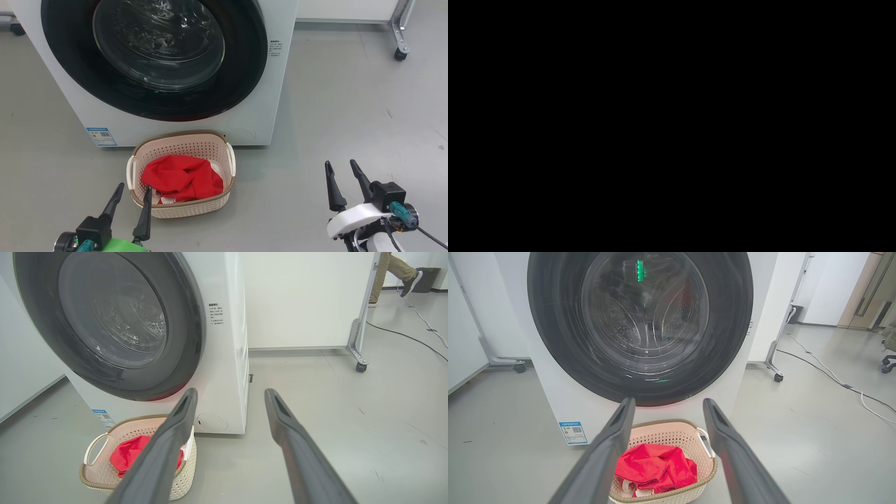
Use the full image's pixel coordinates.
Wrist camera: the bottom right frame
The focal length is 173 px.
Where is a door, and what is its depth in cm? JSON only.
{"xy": [640, 322], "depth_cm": 46.2}
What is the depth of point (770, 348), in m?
1.210
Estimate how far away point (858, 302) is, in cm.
289.1
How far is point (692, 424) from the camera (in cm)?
55.2
